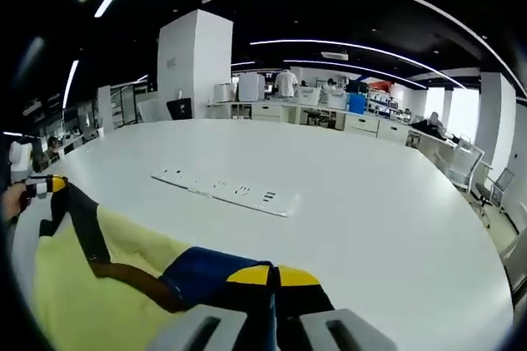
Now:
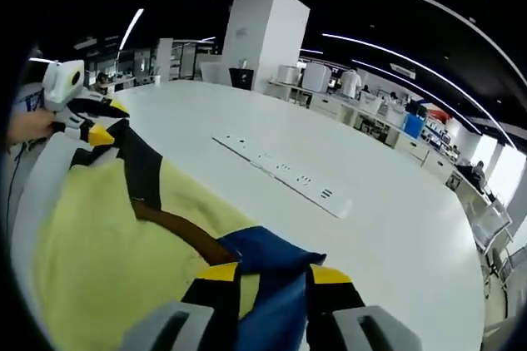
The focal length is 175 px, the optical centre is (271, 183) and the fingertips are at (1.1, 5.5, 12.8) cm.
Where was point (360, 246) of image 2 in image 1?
[318, 238]
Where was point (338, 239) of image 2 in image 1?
[290, 239]
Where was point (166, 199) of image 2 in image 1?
[112, 250]
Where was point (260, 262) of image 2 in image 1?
[198, 291]
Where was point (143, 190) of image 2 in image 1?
[94, 248]
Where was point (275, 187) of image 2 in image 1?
[214, 206]
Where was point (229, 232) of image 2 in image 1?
[166, 267]
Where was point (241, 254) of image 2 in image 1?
[179, 289]
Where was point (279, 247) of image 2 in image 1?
[213, 269]
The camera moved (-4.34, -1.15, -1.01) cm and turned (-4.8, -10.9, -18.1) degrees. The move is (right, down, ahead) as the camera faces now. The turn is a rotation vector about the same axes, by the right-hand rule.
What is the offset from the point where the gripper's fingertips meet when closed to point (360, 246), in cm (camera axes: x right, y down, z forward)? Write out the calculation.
Same point in image 1: (318, 238)
Lens distortion: too large to triangulate
Estimated depth ~ 19.1 cm
Right of the camera ~ 11.2 cm
Down from the camera ~ 8.0 cm
Offset = (right, down, depth) - fingertips = (11.2, 8.0, 19.1) - (1.1, 5.5, 12.8) = (10.1, 2.5, 6.3) cm
If I closed now, would that point be between the fingertips? no
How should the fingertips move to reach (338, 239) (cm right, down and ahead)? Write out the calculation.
Same point in image 1: (290, 239)
Lens distortion: too large to triangulate
Estimated depth ~ 19.5 cm
Right of the camera ~ 8.2 cm
Down from the camera ~ 6.9 cm
Offset = (right, down, depth) - fingertips = (8.2, 6.9, 19.5) - (1.1, 5.5, 12.8) = (7.1, 1.4, 6.7) cm
If I closed now, would that point be between the fingertips? no
